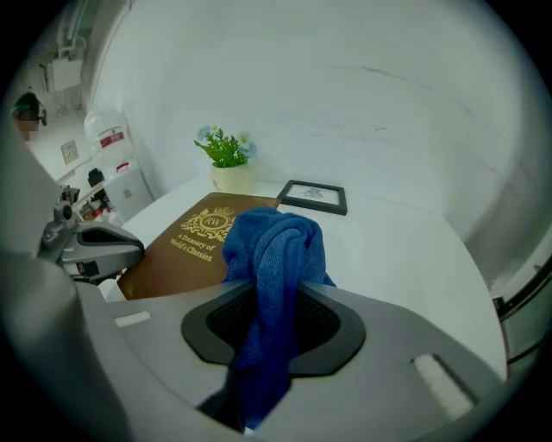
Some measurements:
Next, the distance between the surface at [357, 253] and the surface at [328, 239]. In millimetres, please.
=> 50 mm.
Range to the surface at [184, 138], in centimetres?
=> 38.2 cm.
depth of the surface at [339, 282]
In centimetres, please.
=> 14.3 cm.
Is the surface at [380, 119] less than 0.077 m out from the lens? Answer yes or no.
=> No.
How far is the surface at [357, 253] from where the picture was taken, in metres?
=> 0.173 m.
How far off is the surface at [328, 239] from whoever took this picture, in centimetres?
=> 19.8 cm.
